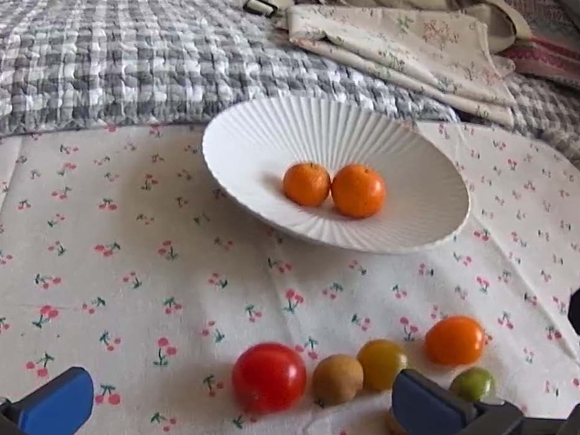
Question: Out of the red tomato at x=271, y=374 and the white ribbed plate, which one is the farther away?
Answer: The white ribbed plate

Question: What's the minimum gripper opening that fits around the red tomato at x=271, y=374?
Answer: 3.7 cm

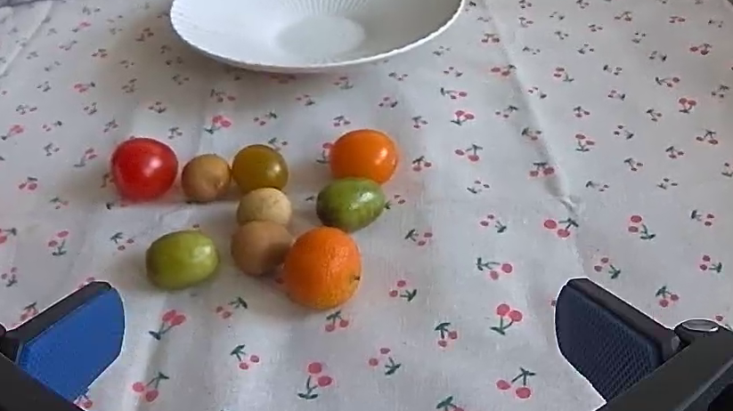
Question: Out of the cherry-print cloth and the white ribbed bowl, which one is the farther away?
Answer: The white ribbed bowl

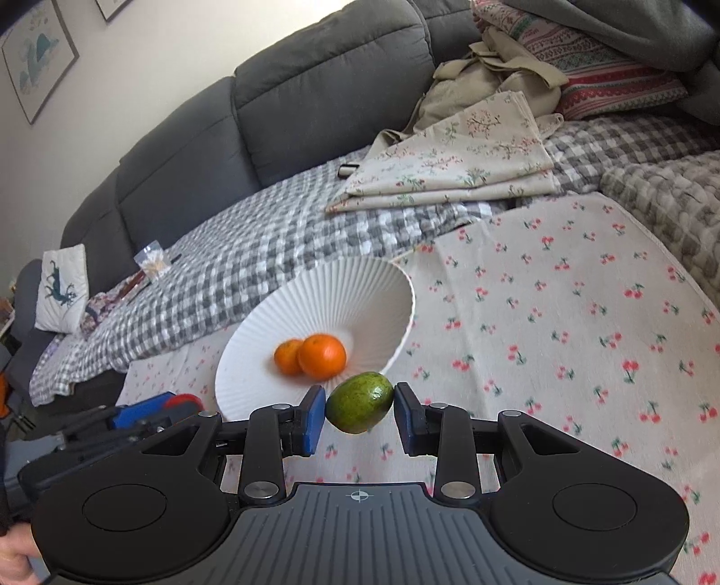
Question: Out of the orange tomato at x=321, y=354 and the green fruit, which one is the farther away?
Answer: The orange tomato

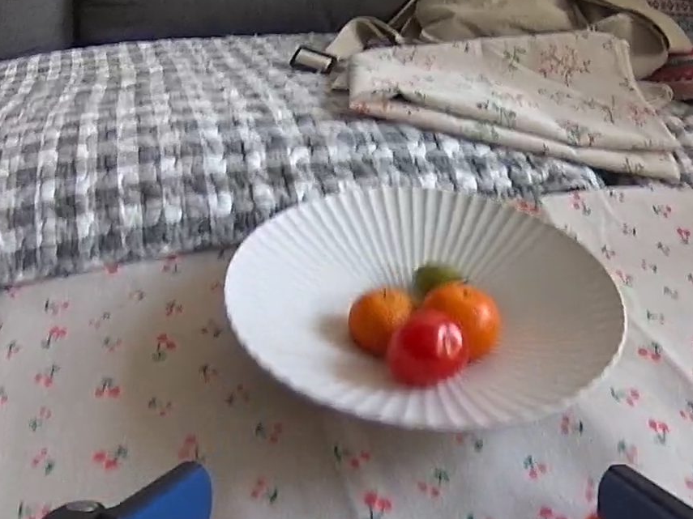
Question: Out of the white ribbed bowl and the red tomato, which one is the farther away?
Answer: The white ribbed bowl

